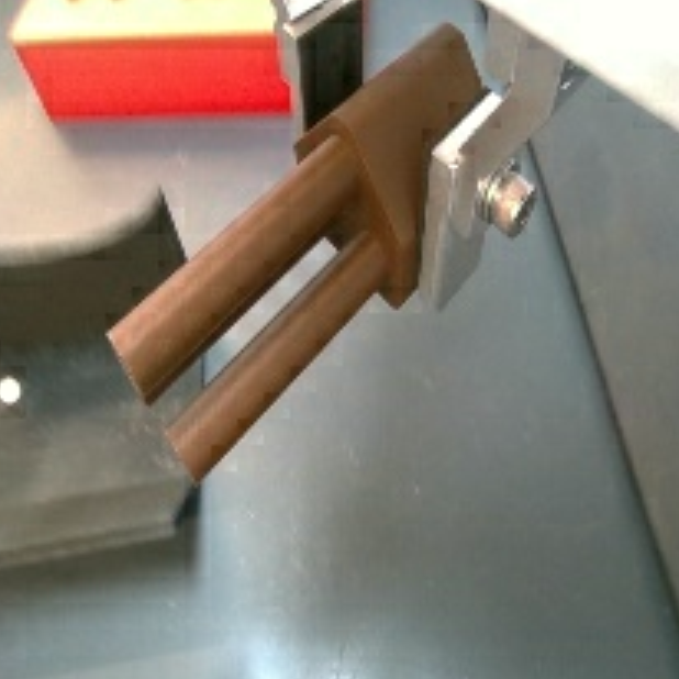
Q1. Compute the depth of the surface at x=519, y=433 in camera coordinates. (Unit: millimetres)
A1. 253 millimetres

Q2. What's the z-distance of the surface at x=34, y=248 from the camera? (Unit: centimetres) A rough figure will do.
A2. 25 centimetres

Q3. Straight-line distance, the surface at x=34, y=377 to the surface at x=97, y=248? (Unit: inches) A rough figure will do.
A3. 3 inches

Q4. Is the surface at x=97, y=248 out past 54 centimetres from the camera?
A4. no

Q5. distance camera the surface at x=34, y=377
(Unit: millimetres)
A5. 278 millimetres

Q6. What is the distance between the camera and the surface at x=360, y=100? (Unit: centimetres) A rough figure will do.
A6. 11 centimetres

